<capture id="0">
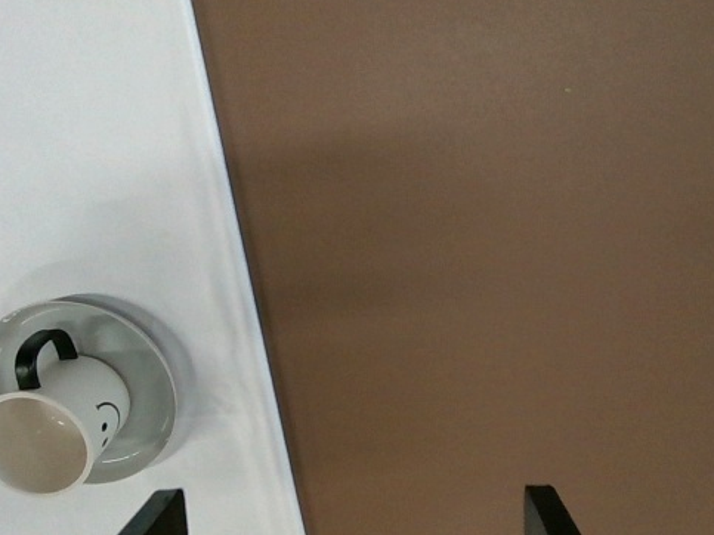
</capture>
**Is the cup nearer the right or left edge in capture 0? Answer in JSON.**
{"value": "left"}

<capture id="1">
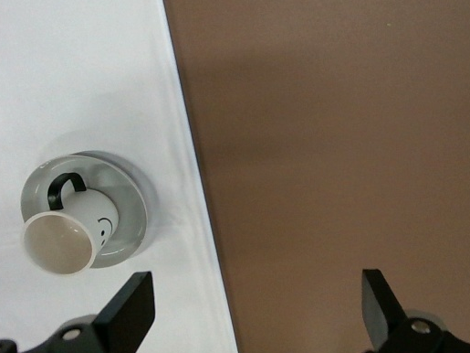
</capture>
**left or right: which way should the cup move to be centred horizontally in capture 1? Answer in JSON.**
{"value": "right"}

